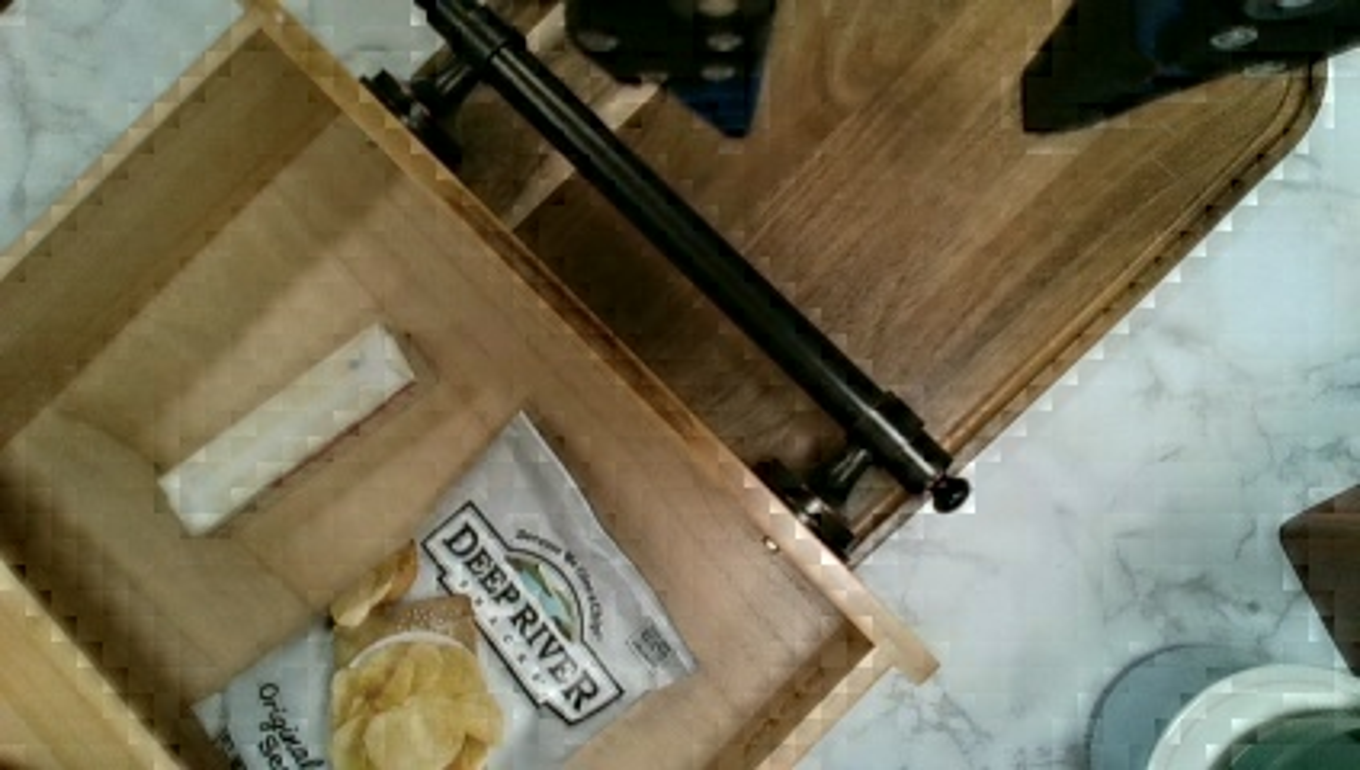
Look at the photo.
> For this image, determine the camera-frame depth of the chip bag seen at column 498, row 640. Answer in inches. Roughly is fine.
16
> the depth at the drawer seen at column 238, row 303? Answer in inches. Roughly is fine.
18
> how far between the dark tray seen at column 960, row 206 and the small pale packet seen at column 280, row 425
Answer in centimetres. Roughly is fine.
31
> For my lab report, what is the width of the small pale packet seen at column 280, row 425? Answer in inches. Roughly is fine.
1
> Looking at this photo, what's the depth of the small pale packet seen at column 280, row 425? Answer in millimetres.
414
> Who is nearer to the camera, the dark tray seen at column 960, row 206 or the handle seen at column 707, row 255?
handle
